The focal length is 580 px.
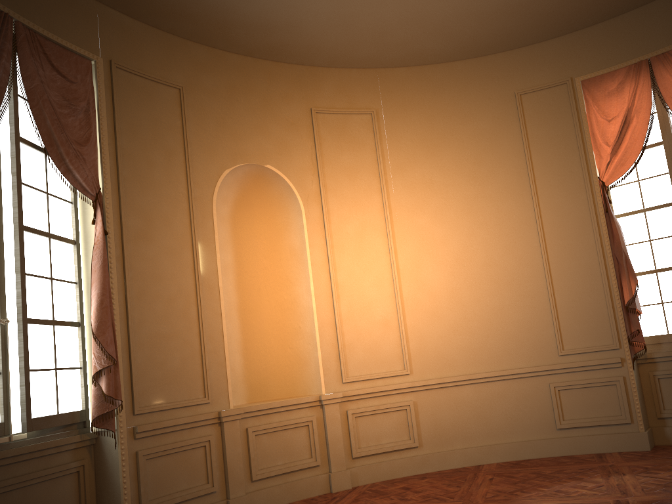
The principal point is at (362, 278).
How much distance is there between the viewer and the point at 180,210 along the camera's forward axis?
4984 mm

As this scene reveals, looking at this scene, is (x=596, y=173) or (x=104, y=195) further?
(x=596, y=173)

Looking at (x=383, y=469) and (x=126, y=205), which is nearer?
(x=126, y=205)

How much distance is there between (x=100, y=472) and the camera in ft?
13.9

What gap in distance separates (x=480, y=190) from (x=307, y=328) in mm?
2329

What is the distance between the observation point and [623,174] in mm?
5769

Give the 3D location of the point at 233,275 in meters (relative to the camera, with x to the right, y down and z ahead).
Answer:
(-1.27, -0.04, 5.72)

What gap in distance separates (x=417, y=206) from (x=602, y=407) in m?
2.72

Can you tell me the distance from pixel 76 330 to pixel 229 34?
2980 millimetres

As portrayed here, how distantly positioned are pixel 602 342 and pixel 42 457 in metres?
4.88

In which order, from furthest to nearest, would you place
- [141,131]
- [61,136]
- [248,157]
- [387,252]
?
[387,252] > [248,157] > [141,131] > [61,136]

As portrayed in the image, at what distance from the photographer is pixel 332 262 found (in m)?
5.79

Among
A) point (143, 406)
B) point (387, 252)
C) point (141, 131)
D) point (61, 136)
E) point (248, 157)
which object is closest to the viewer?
point (61, 136)

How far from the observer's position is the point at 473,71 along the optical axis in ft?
20.8

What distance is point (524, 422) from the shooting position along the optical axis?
583cm

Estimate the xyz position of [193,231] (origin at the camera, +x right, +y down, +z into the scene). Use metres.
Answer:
(-1.46, -0.41, 5.02)

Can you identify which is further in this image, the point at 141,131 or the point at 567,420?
the point at 567,420

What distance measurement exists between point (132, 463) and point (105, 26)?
3.44m

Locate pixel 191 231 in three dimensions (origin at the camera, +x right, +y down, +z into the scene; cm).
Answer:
(-147, -40, 501)

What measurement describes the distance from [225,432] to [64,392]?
1.32m

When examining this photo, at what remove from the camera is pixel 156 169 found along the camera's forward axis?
4872 mm

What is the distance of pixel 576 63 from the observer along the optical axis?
6037 millimetres

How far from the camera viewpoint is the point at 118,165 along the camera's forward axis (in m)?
4.55
